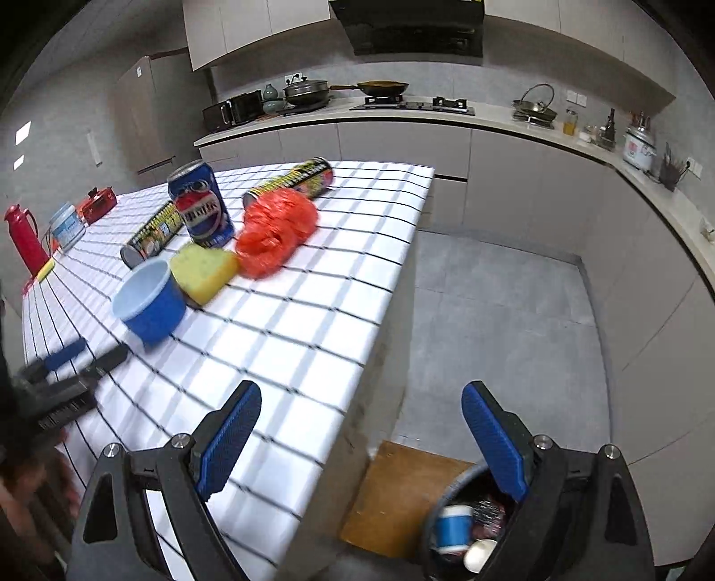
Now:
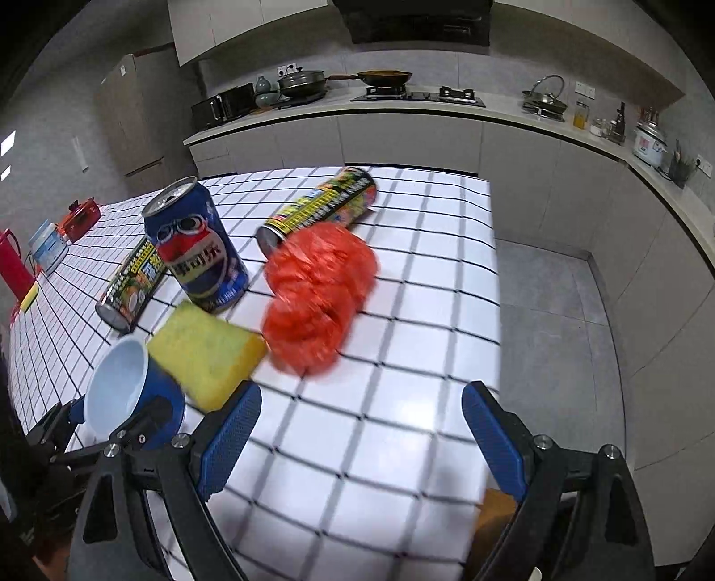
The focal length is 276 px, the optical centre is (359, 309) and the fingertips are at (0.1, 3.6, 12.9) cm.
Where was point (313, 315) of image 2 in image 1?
[266, 237]
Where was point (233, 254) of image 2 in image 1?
[225, 210]
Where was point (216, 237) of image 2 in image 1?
[214, 196]
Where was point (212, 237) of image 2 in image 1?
[212, 196]
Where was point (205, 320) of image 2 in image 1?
[202, 251]
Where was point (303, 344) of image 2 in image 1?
[258, 255]
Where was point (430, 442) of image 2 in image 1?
[328, 313]
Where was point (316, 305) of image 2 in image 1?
[268, 230]
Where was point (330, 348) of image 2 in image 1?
[275, 258]
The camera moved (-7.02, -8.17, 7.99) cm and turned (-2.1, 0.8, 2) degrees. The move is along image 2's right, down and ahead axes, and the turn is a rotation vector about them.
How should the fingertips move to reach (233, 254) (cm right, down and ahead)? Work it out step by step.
In image 1: (225, 210)
Lens distortion: too large to triangulate
Depth by eye ≈ 21.5 cm
Right of the camera ≈ -10.8 cm
Down from the camera ≈ -4.6 cm
From the fingertips = (right, down, depth) - fingertips = (-10.8, -4.6, 21.5) - (0.1, 3.6, 12.9) = (-10.9, -8.2, 8.6) cm
Between the fingers? no
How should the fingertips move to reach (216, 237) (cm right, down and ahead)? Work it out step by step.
In image 1: (214, 196)
Lens distortion: too large to triangulate
Depth by eye ≈ 18.8 cm
Right of the camera ≈ -11.2 cm
Down from the camera ≈ -5.6 cm
From the fingertips = (right, down, depth) - fingertips = (-11.2, -5.6, 18.8) - (0.1, 3.6, 12.9) = (-11.3, -9.2, 5.9) cm
Between the fingers? no
